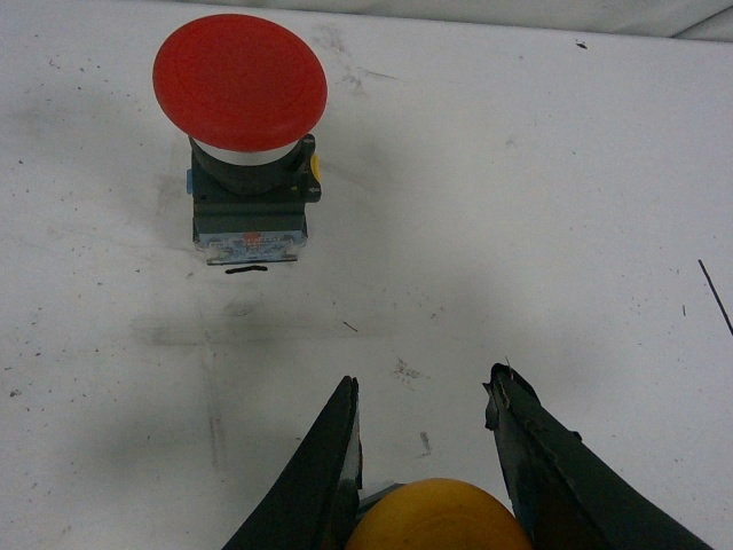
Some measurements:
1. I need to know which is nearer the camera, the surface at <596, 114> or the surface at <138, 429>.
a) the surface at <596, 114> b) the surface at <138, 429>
b
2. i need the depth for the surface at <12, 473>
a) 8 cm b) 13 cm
b
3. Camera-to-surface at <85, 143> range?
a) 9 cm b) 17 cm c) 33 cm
b
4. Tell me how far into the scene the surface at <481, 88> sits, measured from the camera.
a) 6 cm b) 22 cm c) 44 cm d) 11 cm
b
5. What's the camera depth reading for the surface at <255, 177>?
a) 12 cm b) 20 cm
a
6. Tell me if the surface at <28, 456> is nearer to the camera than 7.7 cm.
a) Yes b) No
b
